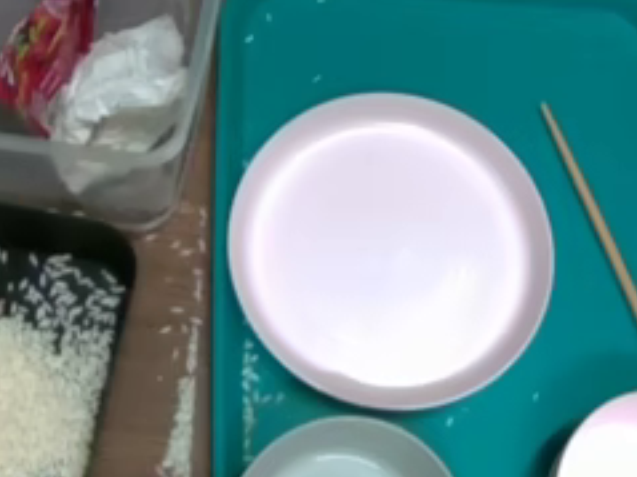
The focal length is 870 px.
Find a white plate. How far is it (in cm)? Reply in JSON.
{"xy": [393, 259], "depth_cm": 50.6}
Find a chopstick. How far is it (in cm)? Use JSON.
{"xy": [595, 214], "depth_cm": 53.8}
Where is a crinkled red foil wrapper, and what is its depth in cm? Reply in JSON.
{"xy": [49, 41], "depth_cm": 45.9}
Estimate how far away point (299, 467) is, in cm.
45.0
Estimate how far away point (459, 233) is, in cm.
51.8
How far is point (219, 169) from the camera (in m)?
0.49
